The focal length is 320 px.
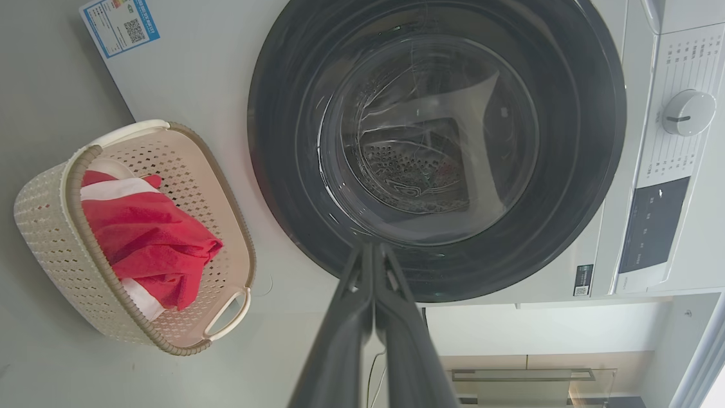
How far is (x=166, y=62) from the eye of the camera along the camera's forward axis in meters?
0.391

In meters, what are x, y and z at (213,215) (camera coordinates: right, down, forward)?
(-0.211, 0.017, 0.458)

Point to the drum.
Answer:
[415,176]

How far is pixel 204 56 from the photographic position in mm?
383

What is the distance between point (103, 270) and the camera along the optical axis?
0.896 feet

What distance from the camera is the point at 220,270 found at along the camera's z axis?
1.589ft

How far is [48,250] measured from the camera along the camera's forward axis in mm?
278

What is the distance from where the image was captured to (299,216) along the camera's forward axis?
444mm

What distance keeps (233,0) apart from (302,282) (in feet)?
1.381

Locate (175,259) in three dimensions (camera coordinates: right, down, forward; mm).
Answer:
(-201, 60, 347)

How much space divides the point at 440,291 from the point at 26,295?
47.9 cm

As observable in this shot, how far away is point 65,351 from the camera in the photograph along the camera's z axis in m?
0.370

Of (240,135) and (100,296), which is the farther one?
(240,135)

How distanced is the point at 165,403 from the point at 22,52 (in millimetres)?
521

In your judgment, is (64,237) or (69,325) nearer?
(64,237)

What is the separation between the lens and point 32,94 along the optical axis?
1.192 ft

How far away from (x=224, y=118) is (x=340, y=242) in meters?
0.230
